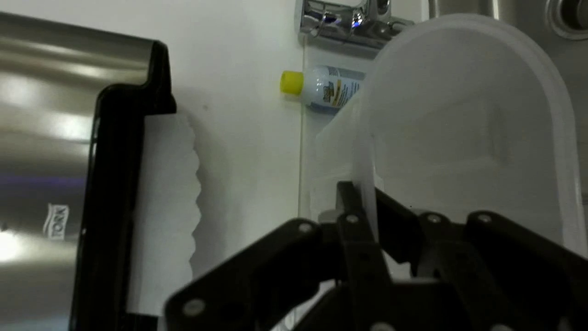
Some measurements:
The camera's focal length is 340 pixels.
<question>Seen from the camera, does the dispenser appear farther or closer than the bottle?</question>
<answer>closer</answer>
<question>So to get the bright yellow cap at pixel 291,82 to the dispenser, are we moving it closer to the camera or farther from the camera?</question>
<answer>closer</answer>
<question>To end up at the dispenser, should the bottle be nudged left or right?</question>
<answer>left</answer>
